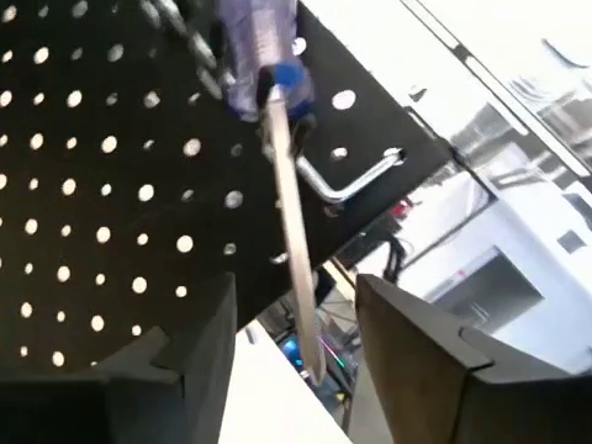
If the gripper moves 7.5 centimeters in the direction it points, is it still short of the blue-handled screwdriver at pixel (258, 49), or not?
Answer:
no
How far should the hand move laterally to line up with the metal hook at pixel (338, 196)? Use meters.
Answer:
right by 0.017 meters
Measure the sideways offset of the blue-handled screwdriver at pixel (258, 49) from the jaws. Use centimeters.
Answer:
left by 1.2 centimeters
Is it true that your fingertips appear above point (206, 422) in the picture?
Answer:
yes
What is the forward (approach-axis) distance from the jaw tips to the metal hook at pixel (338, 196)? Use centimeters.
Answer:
roughly 4.3 centimeters
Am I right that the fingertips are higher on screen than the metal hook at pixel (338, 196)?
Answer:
no
